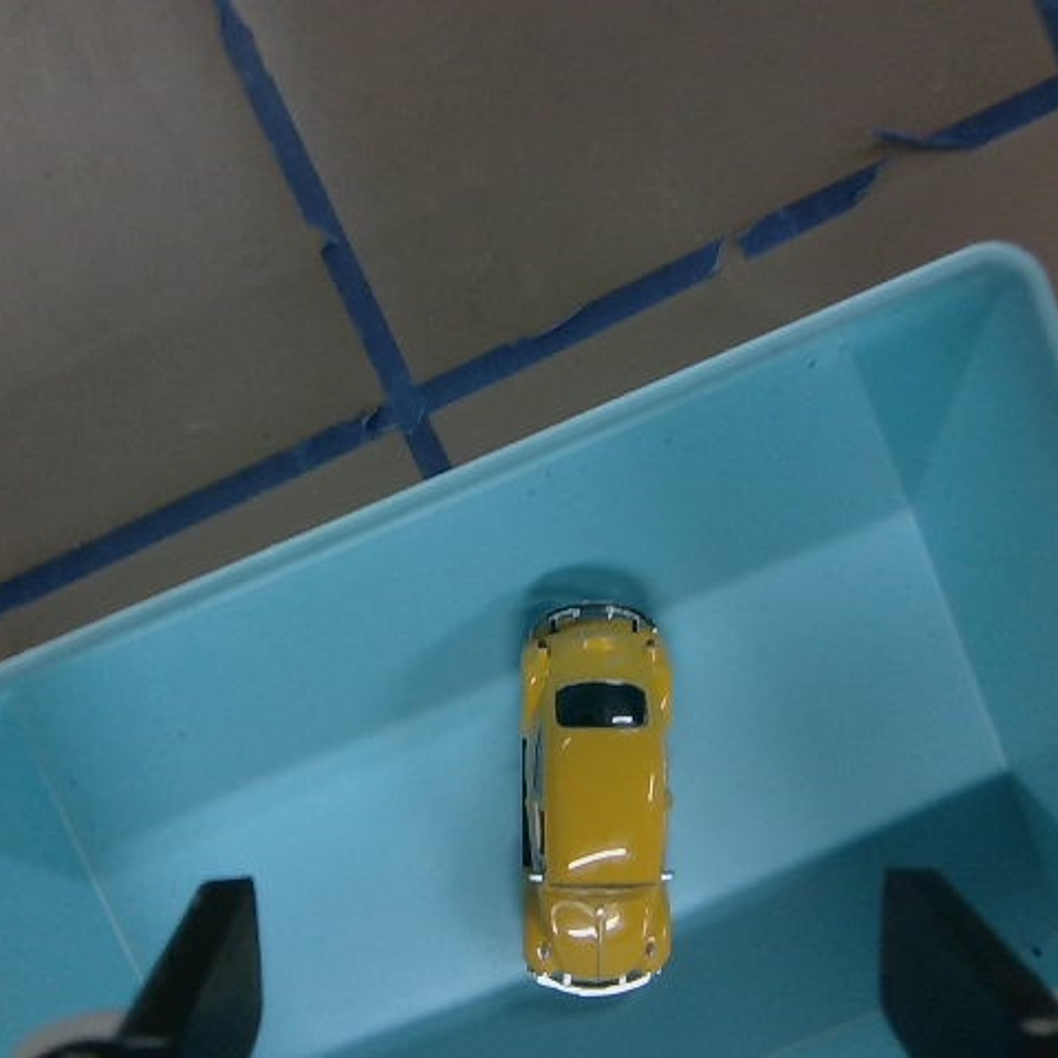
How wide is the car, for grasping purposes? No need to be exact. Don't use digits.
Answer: Five centimetres.
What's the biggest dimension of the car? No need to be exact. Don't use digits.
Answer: Twelve centimetres.
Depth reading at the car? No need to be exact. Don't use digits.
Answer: Thirty-one centimetres.
